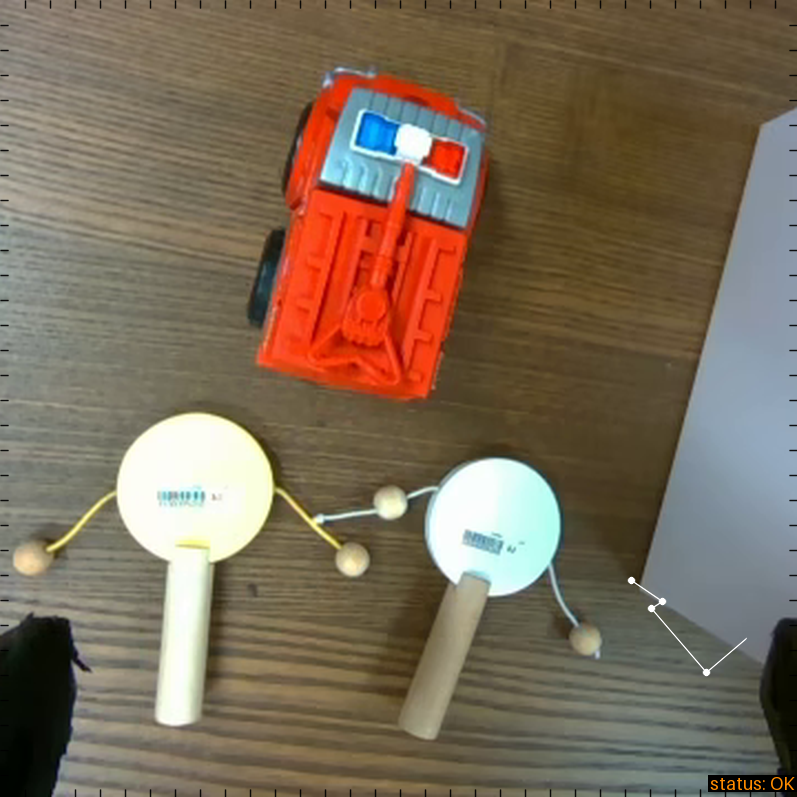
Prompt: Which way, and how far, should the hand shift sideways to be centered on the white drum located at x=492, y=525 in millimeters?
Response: 25 mm right

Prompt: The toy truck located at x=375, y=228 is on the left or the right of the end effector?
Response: left

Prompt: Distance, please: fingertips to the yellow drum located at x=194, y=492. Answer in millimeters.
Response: around 160 mm

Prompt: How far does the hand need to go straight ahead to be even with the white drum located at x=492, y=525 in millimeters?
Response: around 141 mm

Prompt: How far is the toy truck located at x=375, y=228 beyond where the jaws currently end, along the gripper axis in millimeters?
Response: around 117 mm

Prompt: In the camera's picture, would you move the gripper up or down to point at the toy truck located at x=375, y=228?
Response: up

